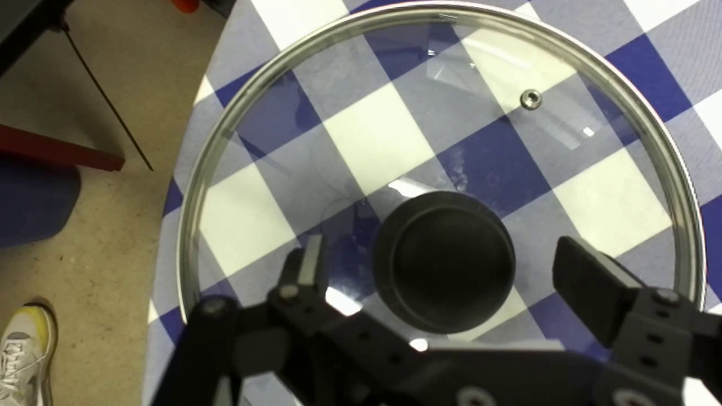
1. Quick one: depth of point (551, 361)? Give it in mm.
It's roughly 93 mm from the lens.
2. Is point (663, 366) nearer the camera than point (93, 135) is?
yes
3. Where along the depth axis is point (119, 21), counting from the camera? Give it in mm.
941 mm.
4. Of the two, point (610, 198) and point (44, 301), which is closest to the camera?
Point (610, 198) sits closer.
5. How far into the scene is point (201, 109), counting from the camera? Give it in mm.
Approximately 214 mm.
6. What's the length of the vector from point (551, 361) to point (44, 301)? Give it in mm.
1167 mm or so.
